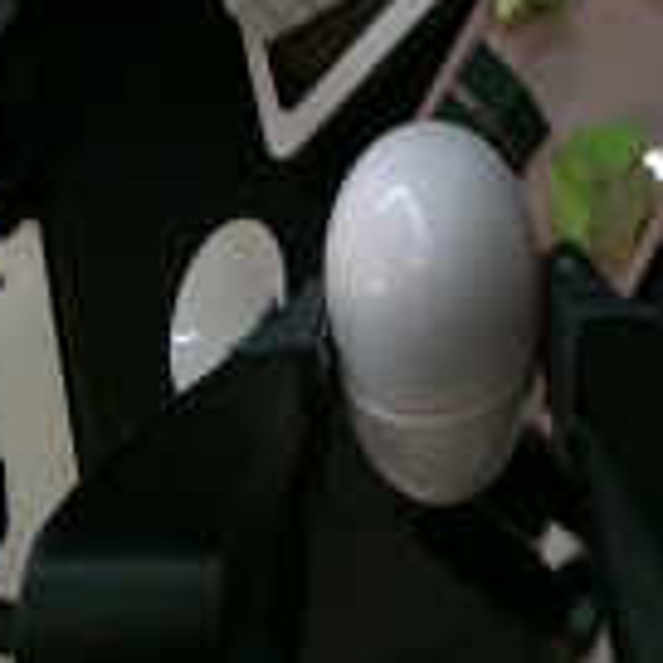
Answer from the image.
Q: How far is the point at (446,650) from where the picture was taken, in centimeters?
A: Maybe 35.0cm.
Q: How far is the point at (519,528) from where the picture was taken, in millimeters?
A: Around 197mm.
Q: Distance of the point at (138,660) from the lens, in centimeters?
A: It's 7.5cm away.
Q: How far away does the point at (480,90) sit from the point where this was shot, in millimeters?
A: Estimated at 361mm.
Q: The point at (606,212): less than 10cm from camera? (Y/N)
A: N
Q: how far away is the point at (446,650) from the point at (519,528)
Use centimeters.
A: ~16.7cm
